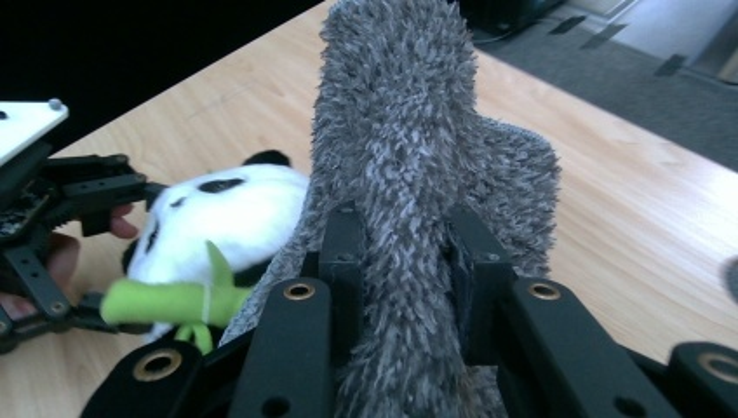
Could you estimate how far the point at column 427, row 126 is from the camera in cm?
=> 9.9
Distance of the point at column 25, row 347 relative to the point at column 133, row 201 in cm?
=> 16.1
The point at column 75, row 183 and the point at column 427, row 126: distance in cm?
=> 24.3
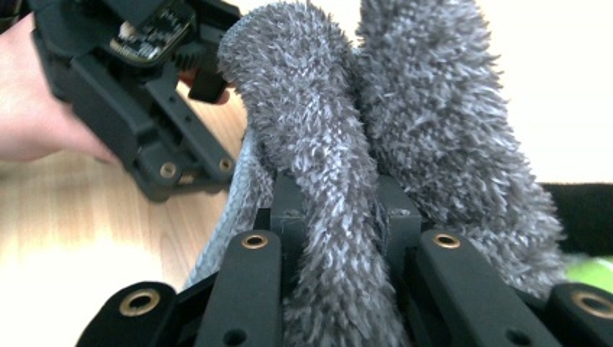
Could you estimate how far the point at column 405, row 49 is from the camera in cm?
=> 8.6
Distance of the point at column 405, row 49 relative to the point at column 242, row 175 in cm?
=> 6.0
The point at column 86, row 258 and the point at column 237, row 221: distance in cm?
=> 18.1
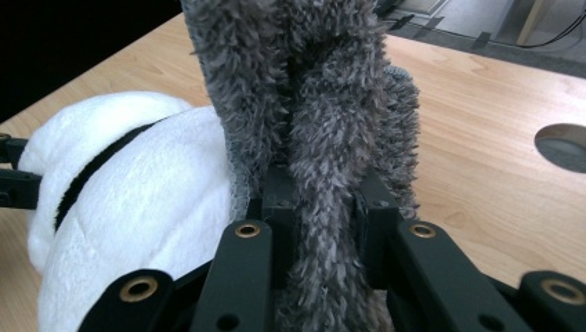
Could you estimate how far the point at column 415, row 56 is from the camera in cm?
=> 32.6
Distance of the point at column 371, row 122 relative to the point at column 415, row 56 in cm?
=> 28.6
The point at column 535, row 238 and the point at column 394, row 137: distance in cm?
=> 14.7
